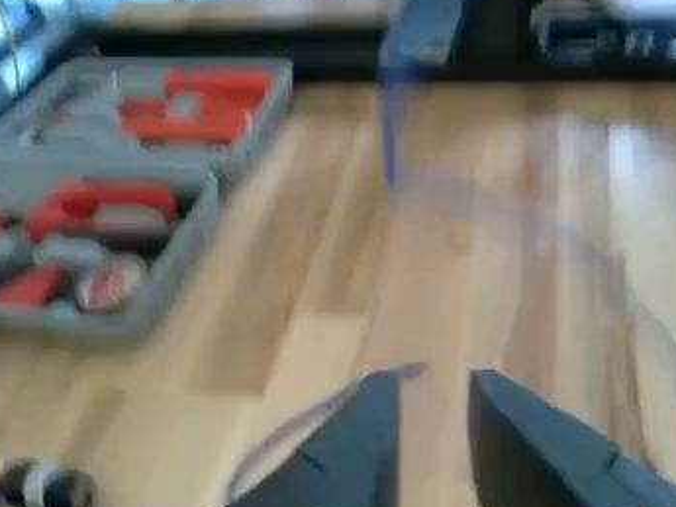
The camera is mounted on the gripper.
The surface at x=196, y=308 appears at a camera distance of 14 inches.
The range from the camera to the surface at x=338, y=26 is 21 inches.
Looking through the camera, the surface at x=320, y=161 is about 17 inches away.
In this image, the depth of the surface at x=48, y=34 is roughly 24 inches.
